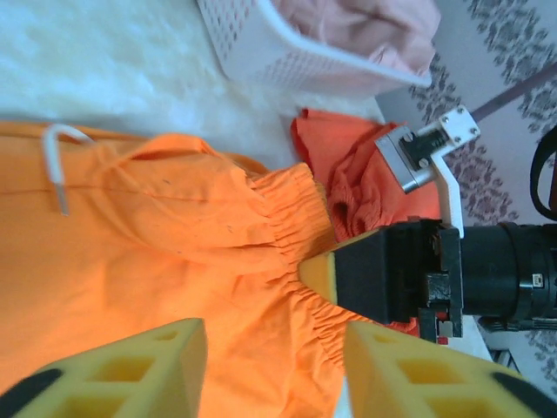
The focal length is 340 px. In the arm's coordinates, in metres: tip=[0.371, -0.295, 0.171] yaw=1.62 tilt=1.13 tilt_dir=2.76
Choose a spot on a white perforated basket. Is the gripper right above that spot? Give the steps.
White perforated basket: pixel (260, 52)
Where the gripper would land: (94, 368)
Error right in the image ≈ 0.056 m
Error up in the image ≈ 0.261 m
Image right, in the arm's axes = (cos(yaw), sin(yaw)) = (cos(1.62), sin(1.62)) = (-0.049, 0.999)
Image up, in the arm's axes = (-sin(yaw), cos(yaw)) = (-0.999, -0.049)
Move = error right * image right + error up * image up = 0.056 * (-0.049, 0.999) + 0.261 * (-0.999, -0.049) = (-0.263, 0.043) m
Goal = tip + move = (0.371, -0.295) + (-0.263, 0.043) = (0.108, -0.252) m
Length of the move = sqrt((-0.263)^2 + 0.043^2) = 0.266 m
Lined up (within 0.02 m)? 0.266 >= 0.02, so no
